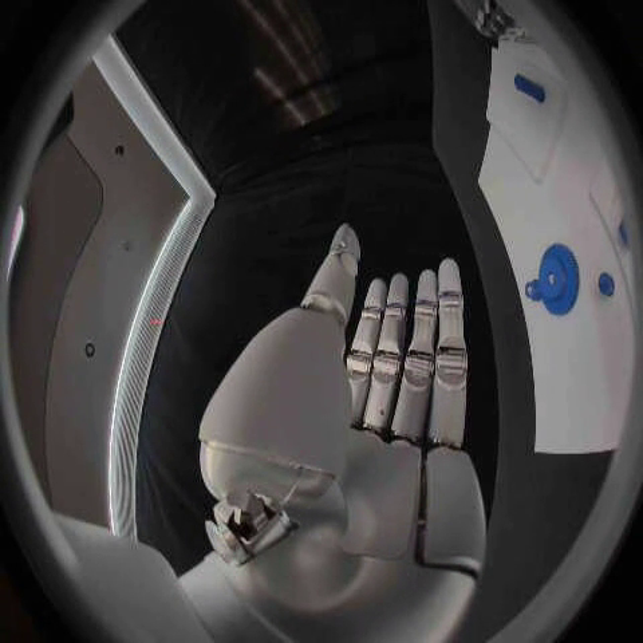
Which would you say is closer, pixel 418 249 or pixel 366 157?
pixel 418 249

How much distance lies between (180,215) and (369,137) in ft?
5.387

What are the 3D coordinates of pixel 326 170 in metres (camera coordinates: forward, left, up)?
(0.942, -0.012, 0.716)

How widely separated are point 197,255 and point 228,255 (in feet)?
1.679

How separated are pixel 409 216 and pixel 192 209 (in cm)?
180.3

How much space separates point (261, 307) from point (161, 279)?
3.985 feet

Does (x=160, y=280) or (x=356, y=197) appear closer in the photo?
(x=356, y=197)

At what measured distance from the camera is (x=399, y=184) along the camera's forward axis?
726 mm

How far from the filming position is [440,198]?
2.061 feet

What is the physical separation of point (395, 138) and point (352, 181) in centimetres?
37.1

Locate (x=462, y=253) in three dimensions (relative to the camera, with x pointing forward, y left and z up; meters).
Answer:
(0.540, -0.510, 0.201)

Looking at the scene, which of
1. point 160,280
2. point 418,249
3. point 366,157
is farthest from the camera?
point 160,280

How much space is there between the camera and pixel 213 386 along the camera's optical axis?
0.806 metres

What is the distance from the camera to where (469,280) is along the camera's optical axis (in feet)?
1.672

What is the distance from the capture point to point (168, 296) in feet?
4.170

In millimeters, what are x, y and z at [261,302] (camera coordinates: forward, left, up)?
(836, 295, 77)

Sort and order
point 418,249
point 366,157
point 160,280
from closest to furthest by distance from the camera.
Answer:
point 418,249, point 366,157, point 160,280

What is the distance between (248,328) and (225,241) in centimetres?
67.6

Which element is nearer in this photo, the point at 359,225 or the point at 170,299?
the point at 359,225

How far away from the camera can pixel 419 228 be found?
633mm

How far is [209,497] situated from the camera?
64.1cm

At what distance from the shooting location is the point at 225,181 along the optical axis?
4.467 ft

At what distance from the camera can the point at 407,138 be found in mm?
775
